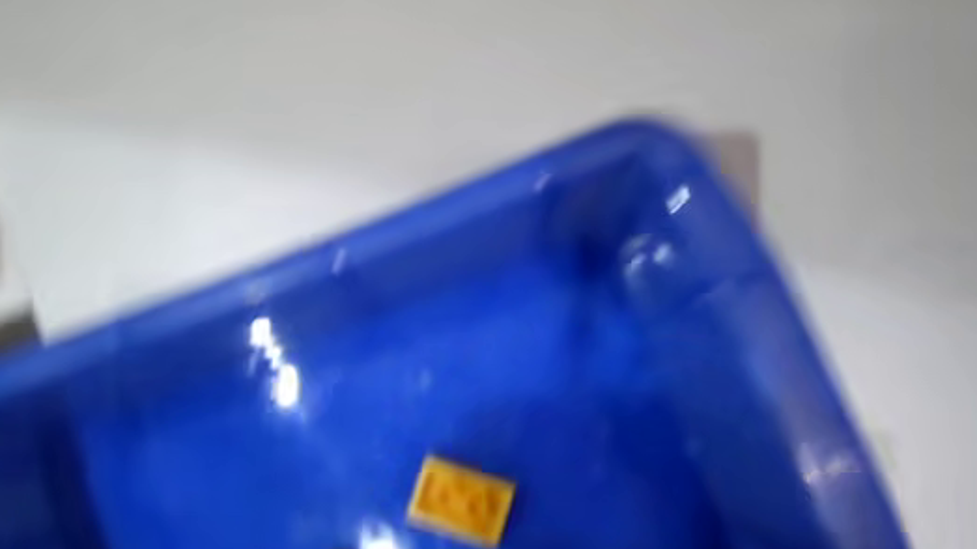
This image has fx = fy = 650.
Find the depth of the yellow brick at (458, 501).
roughly 187 mm
For a two-finger grasp, how wide is the yellow brick at (458, 501)?
roughly 27 mm
Give an estimate of the distance between the yellow brick at (458, 501) and the blue bin at (118, 501).
roughly 107 mm
Estimate how far from the lens the blue bin at (118, 501) is.
roughly 203 mm
